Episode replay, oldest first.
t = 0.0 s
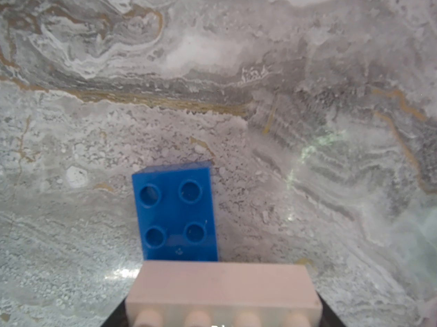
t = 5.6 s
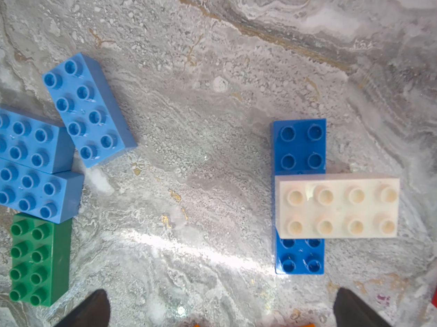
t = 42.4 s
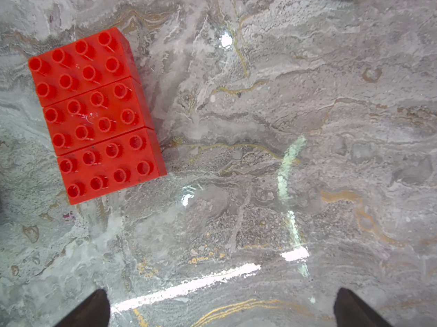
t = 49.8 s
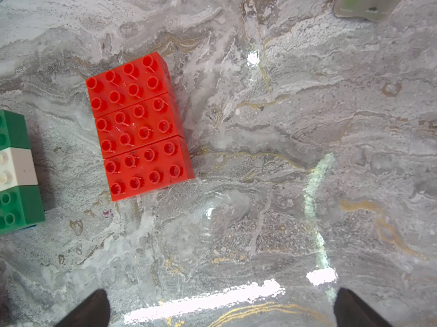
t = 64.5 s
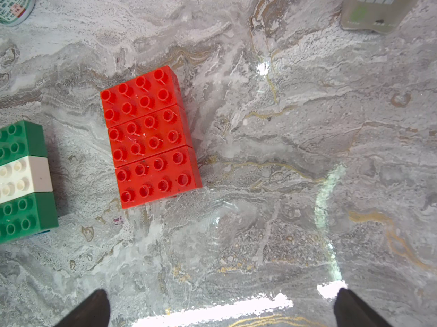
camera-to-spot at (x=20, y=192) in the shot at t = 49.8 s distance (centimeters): 19.6
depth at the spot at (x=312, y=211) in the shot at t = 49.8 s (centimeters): 19.5
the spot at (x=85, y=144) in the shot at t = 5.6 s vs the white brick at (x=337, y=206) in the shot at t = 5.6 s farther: spot at (x=85, y=144) in the shot at t = 5.6 s
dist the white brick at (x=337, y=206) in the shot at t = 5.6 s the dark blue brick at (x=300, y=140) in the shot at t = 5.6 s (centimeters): 4.2
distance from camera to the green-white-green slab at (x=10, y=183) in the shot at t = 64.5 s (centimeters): 21.1
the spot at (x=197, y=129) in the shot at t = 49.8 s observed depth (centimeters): 21.5
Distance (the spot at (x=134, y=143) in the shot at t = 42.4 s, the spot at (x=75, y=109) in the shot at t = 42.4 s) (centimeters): 4.5
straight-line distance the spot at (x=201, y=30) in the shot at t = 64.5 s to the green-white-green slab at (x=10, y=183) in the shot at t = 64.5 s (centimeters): 21.9
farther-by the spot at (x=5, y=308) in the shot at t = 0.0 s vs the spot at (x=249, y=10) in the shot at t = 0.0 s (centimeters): 2.0
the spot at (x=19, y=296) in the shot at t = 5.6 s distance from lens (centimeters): 17.0
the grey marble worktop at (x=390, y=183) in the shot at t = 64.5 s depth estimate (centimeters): 18.5
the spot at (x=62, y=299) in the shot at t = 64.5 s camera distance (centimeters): 23.3
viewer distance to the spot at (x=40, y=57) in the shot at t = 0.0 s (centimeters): 10.7
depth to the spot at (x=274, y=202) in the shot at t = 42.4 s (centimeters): 18.8
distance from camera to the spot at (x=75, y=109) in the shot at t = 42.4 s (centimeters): 15.7
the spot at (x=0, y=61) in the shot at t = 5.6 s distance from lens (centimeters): 17.7
